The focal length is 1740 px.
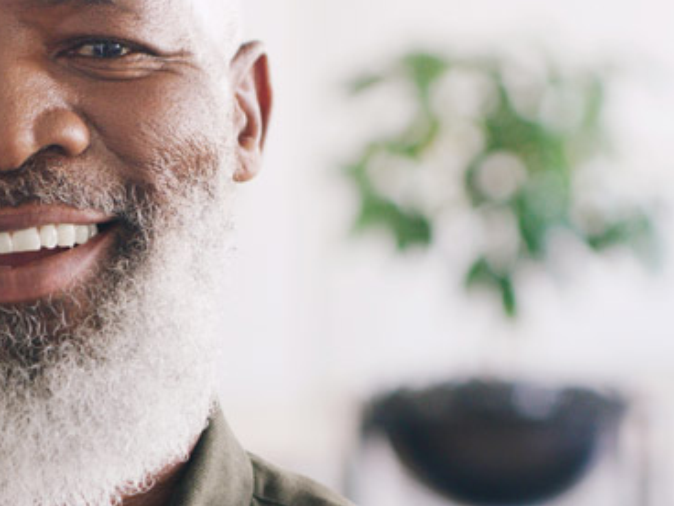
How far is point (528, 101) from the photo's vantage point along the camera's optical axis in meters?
2.36

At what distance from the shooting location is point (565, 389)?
7.45ft

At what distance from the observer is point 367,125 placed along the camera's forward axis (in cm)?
593

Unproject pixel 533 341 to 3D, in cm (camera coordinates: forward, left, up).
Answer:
(575, -64, -29)

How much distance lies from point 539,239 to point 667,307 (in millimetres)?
3831

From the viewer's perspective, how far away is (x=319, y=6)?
6011 mm

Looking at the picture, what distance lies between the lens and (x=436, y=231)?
2.43 meters

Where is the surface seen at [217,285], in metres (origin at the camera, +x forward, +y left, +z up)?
(1.05, 0.07, -0.02)

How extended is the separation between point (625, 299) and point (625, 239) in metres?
3.70

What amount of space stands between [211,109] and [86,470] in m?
0.22

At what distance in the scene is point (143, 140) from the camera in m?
0.95

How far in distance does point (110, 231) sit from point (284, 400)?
504 centimetres

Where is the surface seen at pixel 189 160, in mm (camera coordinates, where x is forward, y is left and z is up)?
(978, 83, 52)

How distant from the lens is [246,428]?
15.7ft

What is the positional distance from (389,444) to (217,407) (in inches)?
49.0

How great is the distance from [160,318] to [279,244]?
16.4 feet

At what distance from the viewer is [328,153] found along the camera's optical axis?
232 inches

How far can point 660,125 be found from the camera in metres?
6.11
